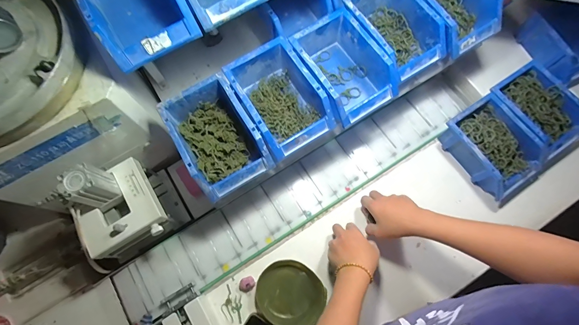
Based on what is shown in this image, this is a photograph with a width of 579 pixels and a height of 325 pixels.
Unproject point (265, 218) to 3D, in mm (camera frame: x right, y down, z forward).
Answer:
(-48, 113, 608)

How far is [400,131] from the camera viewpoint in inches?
25.80

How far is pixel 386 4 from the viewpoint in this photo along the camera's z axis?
0.604 metres

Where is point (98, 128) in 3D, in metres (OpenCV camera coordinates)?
(-0.289, -0.052, 0.457)

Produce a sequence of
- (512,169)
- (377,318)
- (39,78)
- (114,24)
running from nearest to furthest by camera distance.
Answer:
1. (39,78)
2. (114,24)
3. (377,318)
4. (512,169)

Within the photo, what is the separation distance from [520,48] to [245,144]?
0.705 m

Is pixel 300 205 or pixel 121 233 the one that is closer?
pixel 121 233

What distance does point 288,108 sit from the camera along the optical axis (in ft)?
1.779

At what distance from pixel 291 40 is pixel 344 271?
15.41 inches

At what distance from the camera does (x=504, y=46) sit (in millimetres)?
746

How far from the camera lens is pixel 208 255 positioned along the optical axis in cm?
58.6

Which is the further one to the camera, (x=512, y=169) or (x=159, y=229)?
(x=512, y=169)

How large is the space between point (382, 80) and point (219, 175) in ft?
1.105

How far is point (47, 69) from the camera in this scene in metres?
0.393

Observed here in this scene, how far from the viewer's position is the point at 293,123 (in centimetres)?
53.9

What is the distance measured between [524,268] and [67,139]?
641mm

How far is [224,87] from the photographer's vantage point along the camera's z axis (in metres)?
0.497

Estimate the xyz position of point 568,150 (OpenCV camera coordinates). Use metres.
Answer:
(0.581, -0.025, 0.628)

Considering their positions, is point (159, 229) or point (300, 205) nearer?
point (159, 229)

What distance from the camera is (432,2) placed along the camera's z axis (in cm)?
53.8

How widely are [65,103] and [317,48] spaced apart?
16.71 inches

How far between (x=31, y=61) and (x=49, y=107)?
0.064m

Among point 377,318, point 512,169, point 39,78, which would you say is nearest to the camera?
point 39,78
